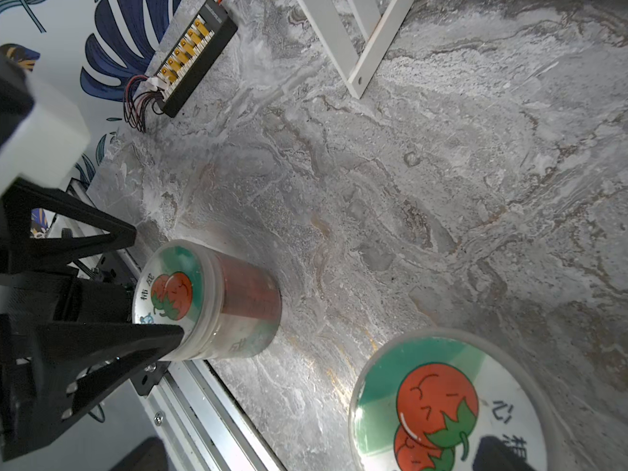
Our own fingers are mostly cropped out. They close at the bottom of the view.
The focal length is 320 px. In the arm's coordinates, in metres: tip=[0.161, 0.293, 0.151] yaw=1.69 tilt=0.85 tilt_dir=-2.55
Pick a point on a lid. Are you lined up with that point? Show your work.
Lid: at (439, 394)
Spot straight below the gripper: (385, 427)
Gap right in the image: about 0.025 m
Gap up in the image: about 0.013 m
Image right, in the arm's axes = (cos(yaw), sin(yaw)) = (cos(1.69), sin(1.69)) = (-0.119, 0.993)
Image up, in the arm's axes = (-sin(yaw), cos(yaw)) = (-0.993, -0.119)
Move = gap right * image right + gap up * image up = 0.025 * (-0.119, 0.993) + 0.013 * (-0.993, -0.119) = (-0.016, 0.023) m
Goal = tip + move = (0.161, 0.293) + (-0.016, 0.023) = (0.145, 0.316) m
Length of the move = sqrt((-0.016)^2 + 0.023^2) = 0.028 m
Lined up (within 0.02 m)? 0.028 >= 0.02, so no
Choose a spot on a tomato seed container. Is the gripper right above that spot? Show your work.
Tomato seed container: at (203, 291)
Spot straight below the gripper: (385, 427)
Gap right in the image: about -0.121 m
Gap up in the image: about 0.070 m
Image right, in the arm's axes = (cos(yaw), sin(yaw)) = (cos(1.69), sin(1.69)) = (-0.119, 0.993)
Image up, in the arm's axes = (-sin(yaw), cos(yaw)) = (-0.993, -0.119)
Move = gap right * image right + gap up * image up = -0.121 * (-0.119, 0.993) + 0.070 * (-0.993, -0.119) = (-0.055, -0.128) m
Goal = tip + move = (0.161, 0.293) + (-0.055, -0.128) = (0.106, 0.165) m
Length of the move = sqrt((-0.055)^2 + (-0.128)^2) = 0.139 m
Lined up (within 0.02 m)? 0.139 >= 0.02, so no
